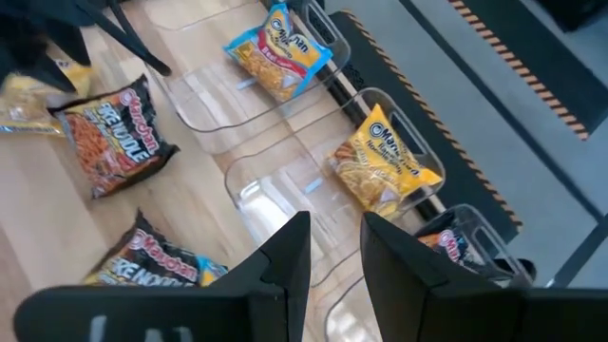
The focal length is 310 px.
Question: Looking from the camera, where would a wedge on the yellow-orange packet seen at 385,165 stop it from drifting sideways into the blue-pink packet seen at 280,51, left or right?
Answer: left

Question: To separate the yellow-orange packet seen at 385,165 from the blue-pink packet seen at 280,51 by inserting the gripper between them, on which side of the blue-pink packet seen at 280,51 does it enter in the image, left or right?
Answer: right

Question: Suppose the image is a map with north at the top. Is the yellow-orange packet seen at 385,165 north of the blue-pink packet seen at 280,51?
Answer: no

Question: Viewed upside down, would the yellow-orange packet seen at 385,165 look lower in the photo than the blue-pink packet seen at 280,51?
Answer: no

